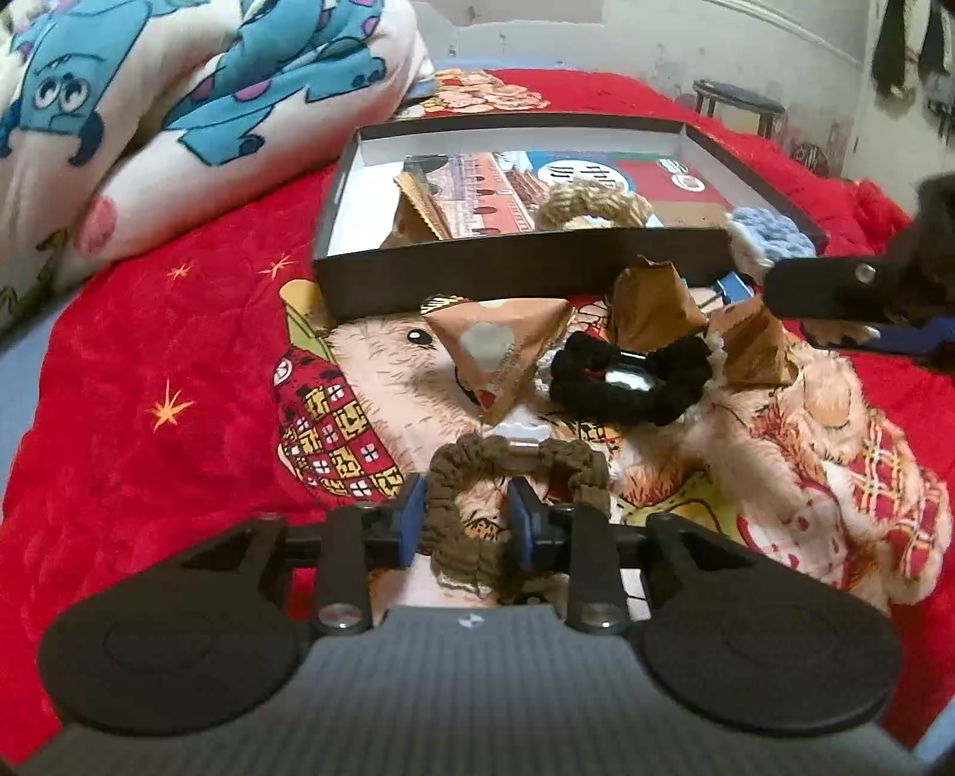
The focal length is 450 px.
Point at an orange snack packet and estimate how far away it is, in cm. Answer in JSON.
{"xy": [495, 343], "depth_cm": 17.7}
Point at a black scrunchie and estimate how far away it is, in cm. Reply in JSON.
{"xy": [681, 365], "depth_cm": 16.0}
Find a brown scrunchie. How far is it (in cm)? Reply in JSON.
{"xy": [465, 462], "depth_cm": 15.5}
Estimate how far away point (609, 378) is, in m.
0.182
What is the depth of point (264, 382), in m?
0.197
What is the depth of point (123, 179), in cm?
26.6
